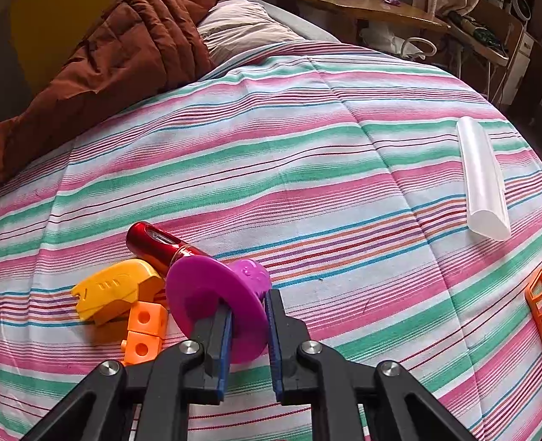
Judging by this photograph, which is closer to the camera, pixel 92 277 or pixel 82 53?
pixel 92 277

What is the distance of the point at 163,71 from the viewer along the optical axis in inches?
10.87

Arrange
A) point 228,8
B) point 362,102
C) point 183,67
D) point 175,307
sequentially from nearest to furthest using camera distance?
point 175,307 < point 362,102 < point 183,67 < point 228,8

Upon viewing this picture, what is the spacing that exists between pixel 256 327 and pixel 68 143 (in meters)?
0.325

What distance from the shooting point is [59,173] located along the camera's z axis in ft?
0.729

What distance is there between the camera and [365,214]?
0.622 ft

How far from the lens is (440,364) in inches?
4.96

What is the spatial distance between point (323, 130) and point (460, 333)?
211mm

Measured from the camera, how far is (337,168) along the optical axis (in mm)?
213

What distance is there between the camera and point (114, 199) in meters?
0.200

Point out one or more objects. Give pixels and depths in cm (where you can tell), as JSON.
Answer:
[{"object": "red cylinder", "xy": [158, 245], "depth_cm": 15.4}, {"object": "white tube", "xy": [482, 182]}, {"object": "brown blanket", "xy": [107, 71], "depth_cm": 25.0}]

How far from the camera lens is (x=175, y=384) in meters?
0.057

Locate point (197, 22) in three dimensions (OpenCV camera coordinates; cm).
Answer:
(-13.0, -37.9, 37.4)

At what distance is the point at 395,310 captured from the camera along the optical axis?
15.0 cm

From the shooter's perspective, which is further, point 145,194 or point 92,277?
point 145,194

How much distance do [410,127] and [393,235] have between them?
14.5 cm

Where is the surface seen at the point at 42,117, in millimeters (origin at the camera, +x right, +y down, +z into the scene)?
(-278, -133, 209)

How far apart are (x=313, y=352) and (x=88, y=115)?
13.38 inches
